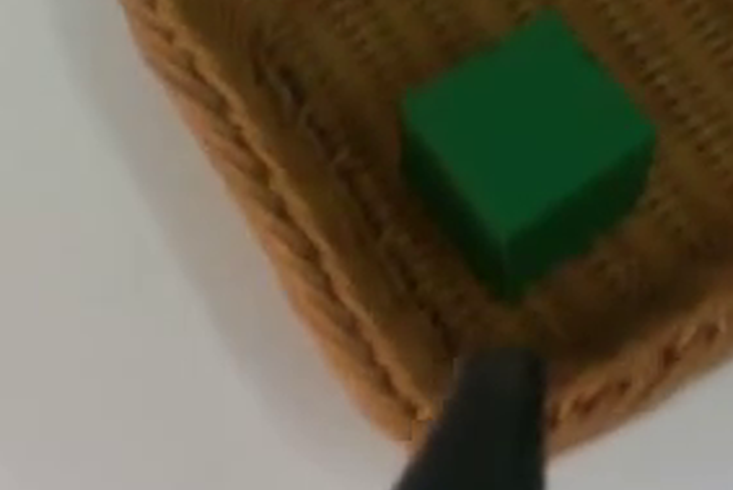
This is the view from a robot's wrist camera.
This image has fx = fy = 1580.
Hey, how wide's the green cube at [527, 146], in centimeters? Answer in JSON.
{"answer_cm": 5.9}
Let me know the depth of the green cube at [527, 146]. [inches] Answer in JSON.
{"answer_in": 15.9}
